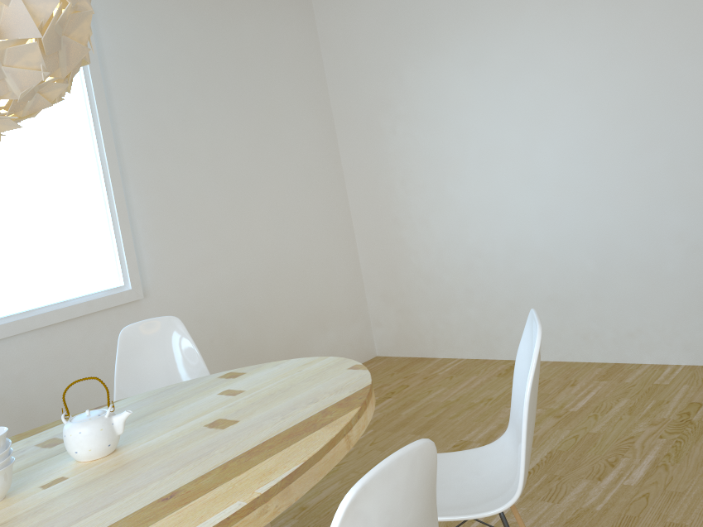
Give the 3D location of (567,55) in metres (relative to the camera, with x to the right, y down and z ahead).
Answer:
(1.23, -1.18, 4.14)

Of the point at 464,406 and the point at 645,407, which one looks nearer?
the point at 645,407

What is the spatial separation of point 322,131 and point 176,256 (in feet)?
5.19

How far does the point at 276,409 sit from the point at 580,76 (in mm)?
2901

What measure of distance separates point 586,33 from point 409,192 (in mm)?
1550

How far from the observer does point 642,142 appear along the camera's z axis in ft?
13.1

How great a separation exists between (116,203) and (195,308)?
80 centimetres

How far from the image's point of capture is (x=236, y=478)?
1.67 m

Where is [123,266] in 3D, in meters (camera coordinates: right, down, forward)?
(-1.21, 0.02, 3.86)

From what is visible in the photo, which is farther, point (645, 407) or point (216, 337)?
point (216, 337)

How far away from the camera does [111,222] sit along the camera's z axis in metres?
3.82

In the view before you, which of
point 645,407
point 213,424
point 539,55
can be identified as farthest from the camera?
point 539,55

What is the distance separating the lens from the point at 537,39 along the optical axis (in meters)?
4.23

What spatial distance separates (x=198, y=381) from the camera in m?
2.61

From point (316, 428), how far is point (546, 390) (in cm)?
250

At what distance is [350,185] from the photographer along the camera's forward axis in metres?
5.32

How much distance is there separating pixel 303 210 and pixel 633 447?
2.59 metres

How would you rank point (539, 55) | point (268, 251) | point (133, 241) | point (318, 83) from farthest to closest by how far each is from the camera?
point (318, 83)
point (268, 251)
point (539, 55)
point (133, 241)

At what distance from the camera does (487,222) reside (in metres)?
4.69

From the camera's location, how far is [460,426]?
3805mm

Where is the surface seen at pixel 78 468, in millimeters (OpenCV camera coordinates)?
(-706, 529, 1920)

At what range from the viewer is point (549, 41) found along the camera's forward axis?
4185 millimetres

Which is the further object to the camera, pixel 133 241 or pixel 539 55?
pixel 539 55
